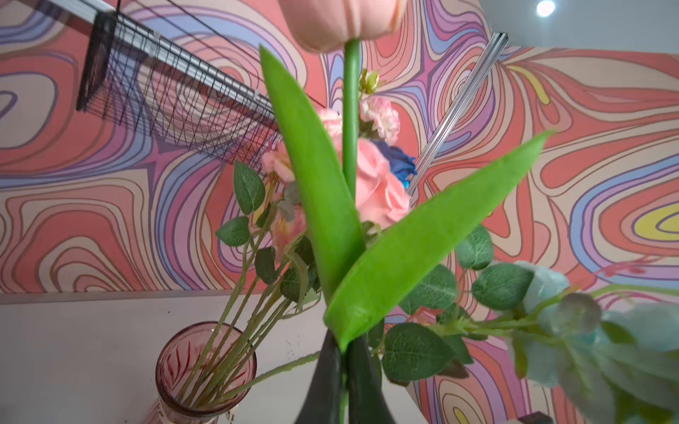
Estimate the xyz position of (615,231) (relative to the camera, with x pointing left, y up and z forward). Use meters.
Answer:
(-0.566, -0.046, 0.489)

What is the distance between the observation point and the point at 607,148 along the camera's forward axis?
0.52m

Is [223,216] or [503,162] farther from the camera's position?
[223,216]

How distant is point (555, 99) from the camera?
60.7 centimetres

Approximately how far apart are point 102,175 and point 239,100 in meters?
0.27

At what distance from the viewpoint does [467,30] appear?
0.68 m

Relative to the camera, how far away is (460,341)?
17.2cm

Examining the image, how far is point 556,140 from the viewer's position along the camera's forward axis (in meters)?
0.59

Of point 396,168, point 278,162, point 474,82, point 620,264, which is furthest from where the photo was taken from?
point 474,82

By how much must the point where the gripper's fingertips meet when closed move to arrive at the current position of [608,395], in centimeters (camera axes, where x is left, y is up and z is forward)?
(-12.5, -3.1, 1.6)

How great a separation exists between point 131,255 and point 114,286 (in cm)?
7.5

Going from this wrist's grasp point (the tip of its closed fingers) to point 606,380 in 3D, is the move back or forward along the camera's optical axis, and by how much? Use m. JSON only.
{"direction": "forward", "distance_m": 0.019}

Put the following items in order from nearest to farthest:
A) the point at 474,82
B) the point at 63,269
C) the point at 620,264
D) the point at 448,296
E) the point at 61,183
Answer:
the point at 448,296, the point at 61,183, the point at 63,269, the point at 620,264, the point at 474,82

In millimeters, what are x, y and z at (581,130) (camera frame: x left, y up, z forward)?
(-563, 171, 558)

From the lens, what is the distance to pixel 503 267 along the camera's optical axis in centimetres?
16.7

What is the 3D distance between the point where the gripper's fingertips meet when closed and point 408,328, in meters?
0.09

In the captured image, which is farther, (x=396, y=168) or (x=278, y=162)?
(x=396, y=168)

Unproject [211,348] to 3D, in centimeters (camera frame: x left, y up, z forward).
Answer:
(15.2, -15.3, 27.5)

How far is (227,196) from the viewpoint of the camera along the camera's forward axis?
0.55m

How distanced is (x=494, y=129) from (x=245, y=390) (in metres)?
0.81

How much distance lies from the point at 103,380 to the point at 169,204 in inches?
11.16

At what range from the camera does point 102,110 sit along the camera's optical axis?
374 millimetres

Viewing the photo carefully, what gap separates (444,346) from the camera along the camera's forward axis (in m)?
0.14

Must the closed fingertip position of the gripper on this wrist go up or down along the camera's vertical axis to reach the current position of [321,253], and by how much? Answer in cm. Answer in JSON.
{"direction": "up", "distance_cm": 3.4}

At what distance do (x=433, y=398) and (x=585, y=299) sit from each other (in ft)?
2.35

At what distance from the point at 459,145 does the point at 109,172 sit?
87.0cm

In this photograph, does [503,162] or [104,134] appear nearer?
[503,162]
